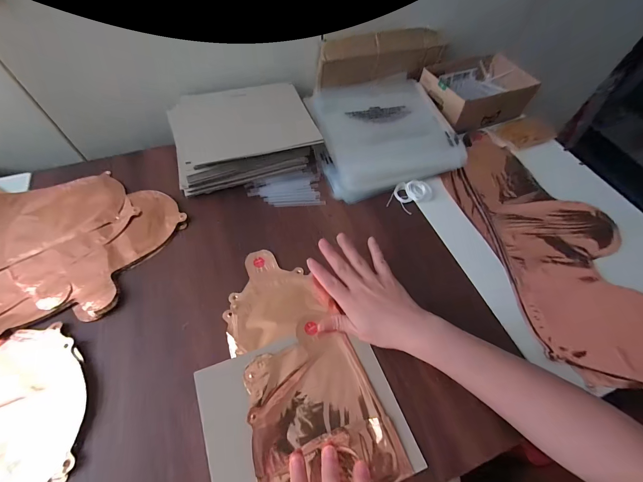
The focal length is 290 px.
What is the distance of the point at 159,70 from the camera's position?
537mm

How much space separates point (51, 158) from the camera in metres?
0.68

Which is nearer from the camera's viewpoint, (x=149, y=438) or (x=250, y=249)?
(x=149, y=438)

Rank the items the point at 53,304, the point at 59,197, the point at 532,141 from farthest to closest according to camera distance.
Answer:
the point at 532,141
the point at 59,197
the point at 53,304

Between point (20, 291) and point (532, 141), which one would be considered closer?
point (20, 291)

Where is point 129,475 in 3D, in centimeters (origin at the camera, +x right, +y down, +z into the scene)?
(-17.8, 21.7, 26.5)

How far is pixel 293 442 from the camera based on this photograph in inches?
11.14

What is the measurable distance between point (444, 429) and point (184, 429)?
0.26 metres

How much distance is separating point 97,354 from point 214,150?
337 millimetres

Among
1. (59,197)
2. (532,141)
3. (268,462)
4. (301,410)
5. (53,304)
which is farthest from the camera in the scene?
(532,141)

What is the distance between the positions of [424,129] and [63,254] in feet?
1.86

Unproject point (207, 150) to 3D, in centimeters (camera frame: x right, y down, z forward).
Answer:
(-19.4, -15.4, 48.6)

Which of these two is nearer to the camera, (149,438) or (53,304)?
(149,438)

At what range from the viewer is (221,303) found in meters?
0.35

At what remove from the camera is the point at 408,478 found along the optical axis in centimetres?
27.2

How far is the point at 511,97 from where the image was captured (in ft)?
1.69

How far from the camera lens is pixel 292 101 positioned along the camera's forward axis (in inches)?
20.49

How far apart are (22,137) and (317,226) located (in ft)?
2.34

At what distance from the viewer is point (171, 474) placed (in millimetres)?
267

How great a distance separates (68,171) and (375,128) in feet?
1.68

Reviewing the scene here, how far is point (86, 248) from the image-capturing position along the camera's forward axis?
1.250ft

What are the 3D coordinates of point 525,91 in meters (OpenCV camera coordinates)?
(0.367, -0.269, 0.513)

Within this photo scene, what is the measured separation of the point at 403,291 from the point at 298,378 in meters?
0.15
